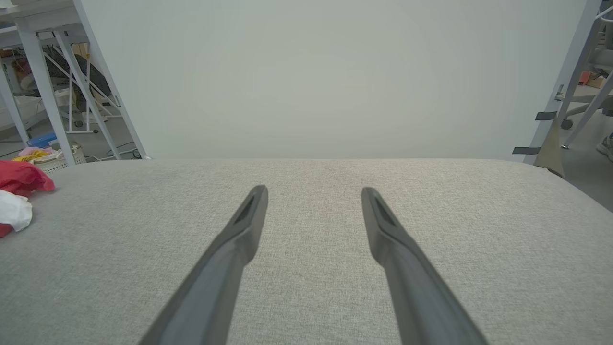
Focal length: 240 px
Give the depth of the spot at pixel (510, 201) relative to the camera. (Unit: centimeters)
~31.0 cm
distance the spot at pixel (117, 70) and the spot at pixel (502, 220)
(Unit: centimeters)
~95.2 cm
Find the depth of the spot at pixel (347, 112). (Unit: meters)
~0.619 m
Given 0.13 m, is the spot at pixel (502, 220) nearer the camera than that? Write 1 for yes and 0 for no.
0
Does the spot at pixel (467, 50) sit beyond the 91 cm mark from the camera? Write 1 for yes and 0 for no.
0
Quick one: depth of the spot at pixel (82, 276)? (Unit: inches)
~9.6 in
